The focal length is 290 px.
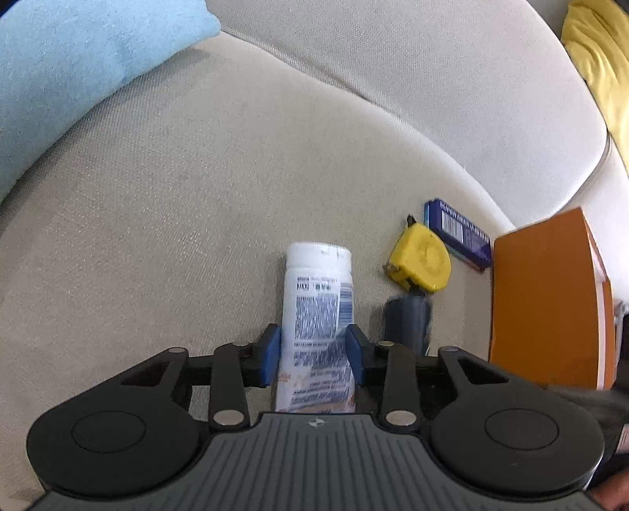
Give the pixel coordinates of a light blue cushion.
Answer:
(79,70)

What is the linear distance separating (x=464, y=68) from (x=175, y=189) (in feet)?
1.172

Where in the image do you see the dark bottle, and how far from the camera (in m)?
(407, 322), 0.173 m

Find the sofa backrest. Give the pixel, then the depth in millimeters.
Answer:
(432, 79), 298 millimeters

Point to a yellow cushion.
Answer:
[601,59]

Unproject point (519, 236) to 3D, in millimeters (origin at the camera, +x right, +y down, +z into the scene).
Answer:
(211, -30, 262)

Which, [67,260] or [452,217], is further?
[452,217]

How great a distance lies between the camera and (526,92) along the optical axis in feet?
0.937

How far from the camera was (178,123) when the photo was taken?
0.173m

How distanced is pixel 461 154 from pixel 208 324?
391mm

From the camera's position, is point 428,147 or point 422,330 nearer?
point 422,330

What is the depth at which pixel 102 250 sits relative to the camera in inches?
5.13

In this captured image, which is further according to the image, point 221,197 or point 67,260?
point 221,197

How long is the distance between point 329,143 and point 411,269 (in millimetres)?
122

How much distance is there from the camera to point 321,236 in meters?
0.199

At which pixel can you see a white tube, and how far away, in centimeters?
(316, 310), 15.1 centimeters

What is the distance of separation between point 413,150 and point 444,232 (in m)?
0.105

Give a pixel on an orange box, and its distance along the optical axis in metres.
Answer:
(550, 298), 0.207 metres

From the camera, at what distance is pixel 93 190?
134 mm

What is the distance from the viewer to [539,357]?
7.76 inches

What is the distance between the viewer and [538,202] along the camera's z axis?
41.2 cm

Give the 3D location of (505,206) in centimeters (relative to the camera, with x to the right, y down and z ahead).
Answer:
(31.5, -9.8, 42.6)

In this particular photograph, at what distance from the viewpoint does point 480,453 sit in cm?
4.5
